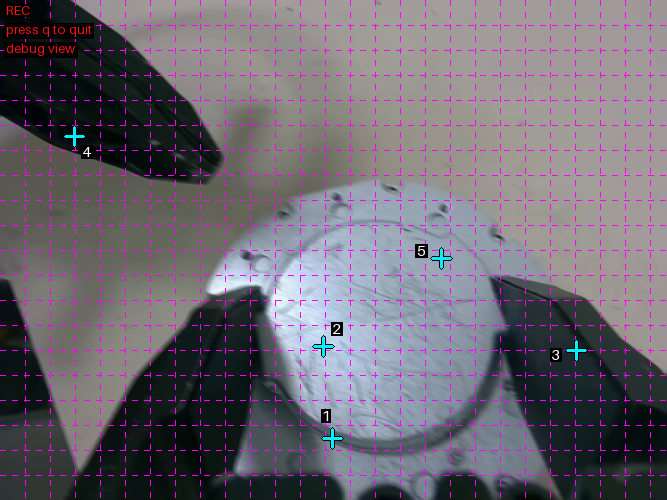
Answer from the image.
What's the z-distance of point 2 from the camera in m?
0.09
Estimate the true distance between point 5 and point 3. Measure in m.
0.04
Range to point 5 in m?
0.10
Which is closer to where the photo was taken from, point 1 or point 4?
point 1
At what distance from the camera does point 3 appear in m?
0.07
